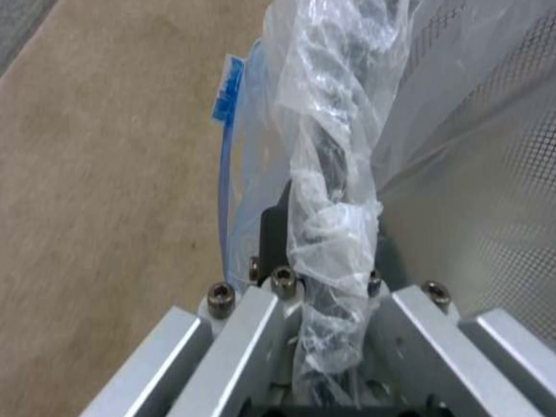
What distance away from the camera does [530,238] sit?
0.695 feet

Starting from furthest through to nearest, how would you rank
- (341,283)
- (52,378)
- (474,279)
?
(52,378) → (474,279) → (341,283)

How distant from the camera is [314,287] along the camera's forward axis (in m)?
0.100

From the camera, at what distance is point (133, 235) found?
17.95 inches

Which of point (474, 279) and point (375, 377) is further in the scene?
point (474, 279)

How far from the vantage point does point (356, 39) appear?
107 millimetres

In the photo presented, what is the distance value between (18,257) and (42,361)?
0.117 metres

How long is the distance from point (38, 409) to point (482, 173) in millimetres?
497

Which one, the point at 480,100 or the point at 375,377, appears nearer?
the point at 375,377

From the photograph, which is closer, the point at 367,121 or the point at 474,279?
the point at 367,121

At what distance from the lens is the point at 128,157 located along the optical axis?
497 mm

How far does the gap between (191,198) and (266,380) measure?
1.409 feet

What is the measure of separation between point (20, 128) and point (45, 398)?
316 mm

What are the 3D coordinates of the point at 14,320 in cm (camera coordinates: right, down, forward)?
(-33.8, 10.8, 39.4)

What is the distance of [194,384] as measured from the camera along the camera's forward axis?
6.6 centimetres

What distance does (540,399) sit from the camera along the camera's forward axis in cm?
6.6

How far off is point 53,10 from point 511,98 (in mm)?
721

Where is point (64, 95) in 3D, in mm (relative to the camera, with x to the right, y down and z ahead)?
(-359, -143, 517)

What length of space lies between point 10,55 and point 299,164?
658mm

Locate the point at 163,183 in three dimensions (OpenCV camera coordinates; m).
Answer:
(-0.182, -0.029, 0.492)

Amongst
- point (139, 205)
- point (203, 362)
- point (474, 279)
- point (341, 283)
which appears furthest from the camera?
point (139, 205)

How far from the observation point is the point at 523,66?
18.5cm

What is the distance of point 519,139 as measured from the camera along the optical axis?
0.203 m
